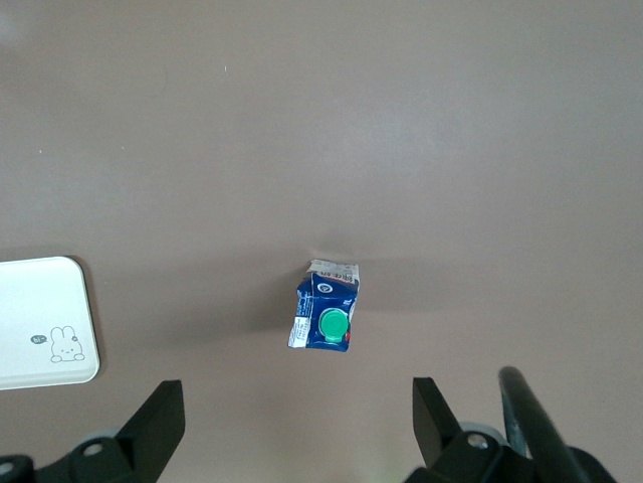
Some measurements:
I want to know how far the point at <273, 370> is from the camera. 658 millimeters.
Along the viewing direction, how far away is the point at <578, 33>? 565 millimeters.
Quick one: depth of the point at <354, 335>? 643 millimeters.
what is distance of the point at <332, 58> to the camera 584 millimeters.
